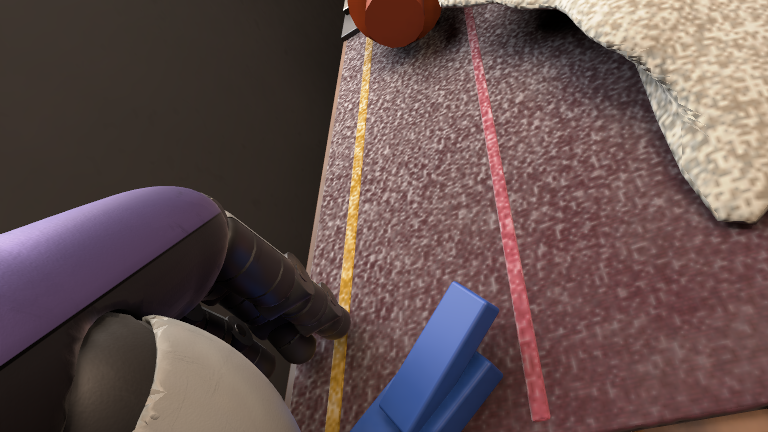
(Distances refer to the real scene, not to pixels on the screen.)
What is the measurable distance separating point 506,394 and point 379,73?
1.312ft

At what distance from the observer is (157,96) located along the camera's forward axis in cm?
128.1

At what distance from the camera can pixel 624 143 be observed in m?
0.32

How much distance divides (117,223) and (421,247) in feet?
0.81

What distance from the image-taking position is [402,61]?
0.56m

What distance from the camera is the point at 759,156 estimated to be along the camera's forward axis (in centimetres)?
24.9

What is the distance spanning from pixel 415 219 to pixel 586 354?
16.8 cm

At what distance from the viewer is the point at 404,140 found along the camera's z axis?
46.1cm

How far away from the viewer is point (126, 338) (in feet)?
0.38

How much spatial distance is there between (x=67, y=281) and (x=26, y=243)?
0.046 ft

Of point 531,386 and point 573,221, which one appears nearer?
point 531,386

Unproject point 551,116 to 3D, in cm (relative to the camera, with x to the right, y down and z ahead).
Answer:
(12.2, -7.2, 37.1)

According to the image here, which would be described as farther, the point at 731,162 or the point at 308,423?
the point at 308,423

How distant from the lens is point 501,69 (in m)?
0.44

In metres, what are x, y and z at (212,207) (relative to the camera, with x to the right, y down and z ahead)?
(-0.066, -0.003, 0.197)

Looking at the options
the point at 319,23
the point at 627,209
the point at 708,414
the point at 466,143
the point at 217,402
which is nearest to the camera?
the point at 217,402

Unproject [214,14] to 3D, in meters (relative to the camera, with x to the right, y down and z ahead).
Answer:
(-0.539, -0.641, 1.626)

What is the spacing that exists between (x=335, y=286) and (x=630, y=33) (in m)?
0.26

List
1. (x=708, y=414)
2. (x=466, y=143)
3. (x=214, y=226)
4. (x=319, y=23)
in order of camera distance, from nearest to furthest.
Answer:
(x=214, y=226), (x=708, y=414), (x=466, y=143), (x=319, y=23)

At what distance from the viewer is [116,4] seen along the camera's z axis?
1275 mm

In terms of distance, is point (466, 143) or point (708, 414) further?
point (466, 143)

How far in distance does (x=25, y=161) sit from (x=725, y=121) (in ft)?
3.51

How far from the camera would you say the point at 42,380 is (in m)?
0.10
